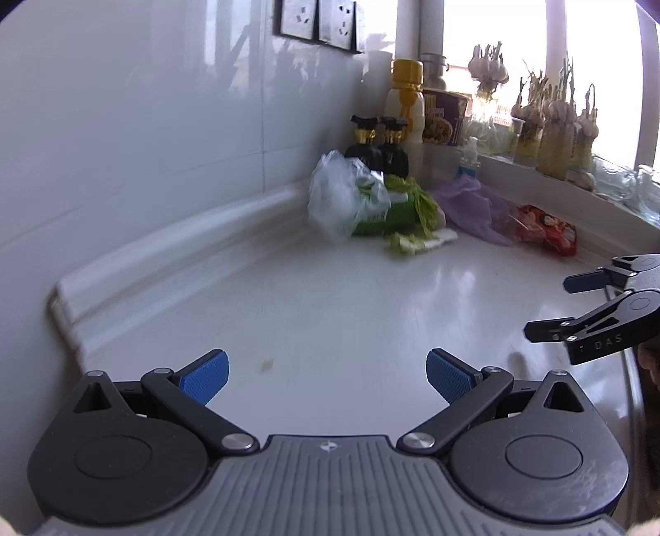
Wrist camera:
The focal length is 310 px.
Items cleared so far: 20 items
[request] Which one is closer up, the spot at pixel x=223, y=410 or the red snack packet seen at x=546, y=228?
[reply] the spot at pixel x=223, y=410
[request] what depth is the spot seen at x=385, y=214 at
[reply] 12.6 in
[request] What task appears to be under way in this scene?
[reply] Possibly tidying a kitchen counter
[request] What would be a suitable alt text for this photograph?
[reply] Grippers over a white counter beside a bright window
[request] Which has the larger distance to the camera, the spot seen at x=267, y=363 or the limp purple bag seen at x=474, y=208?
[reply] the limp purple bag
[request] What is the true 3D distance from the red snack packet seen at x=546, y=228 to the spot seen at x=267, y=363?
[reply] 14.8 in
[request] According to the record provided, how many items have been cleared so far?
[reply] The record states that 20 items have been cleared so far.
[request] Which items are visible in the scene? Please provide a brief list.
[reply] Plastic bags, leafy greens, bottles, glass jars, wall sockets, grippers
